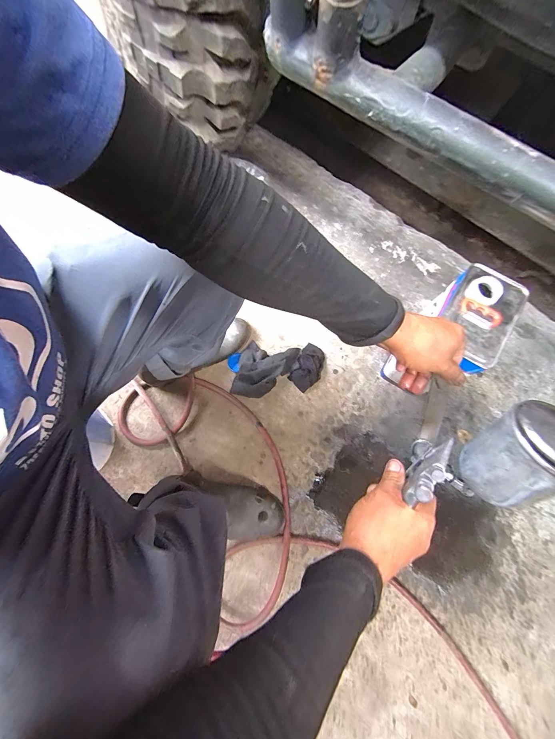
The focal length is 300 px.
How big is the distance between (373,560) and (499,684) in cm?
57.0

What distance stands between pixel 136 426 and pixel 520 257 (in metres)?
1.045

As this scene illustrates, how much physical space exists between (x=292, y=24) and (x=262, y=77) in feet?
0.802

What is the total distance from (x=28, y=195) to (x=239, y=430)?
0.507 metres

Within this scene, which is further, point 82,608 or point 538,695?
point 538,695

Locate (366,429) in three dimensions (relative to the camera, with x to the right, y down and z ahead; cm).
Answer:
(19.8, 13.2, 66.3)

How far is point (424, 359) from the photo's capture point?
0.322 metres

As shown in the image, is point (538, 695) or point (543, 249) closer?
point (538, 695)

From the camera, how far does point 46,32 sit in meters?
0.138

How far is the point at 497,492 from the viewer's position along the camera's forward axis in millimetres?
284

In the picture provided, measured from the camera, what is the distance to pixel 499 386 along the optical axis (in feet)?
2.255

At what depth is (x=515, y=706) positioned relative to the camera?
1.681 feet

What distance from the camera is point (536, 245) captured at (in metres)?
0.750

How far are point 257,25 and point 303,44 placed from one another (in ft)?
0.535

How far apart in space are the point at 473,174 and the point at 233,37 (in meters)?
0.383

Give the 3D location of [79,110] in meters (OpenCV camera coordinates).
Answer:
(-0.104, -0.137, 0.158)

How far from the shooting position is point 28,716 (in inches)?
6.37

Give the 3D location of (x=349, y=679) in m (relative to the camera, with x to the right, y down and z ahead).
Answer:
(0.128, 0.548, 0.529)

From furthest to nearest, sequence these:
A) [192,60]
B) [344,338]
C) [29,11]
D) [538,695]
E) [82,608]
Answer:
[538,695]
[192,60]
[344,338]
[82,608]
[29,11]

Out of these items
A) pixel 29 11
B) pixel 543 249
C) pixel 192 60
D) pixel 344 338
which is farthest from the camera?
pixel 543 249

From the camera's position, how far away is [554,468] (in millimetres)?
242

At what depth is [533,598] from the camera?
1.851 feet
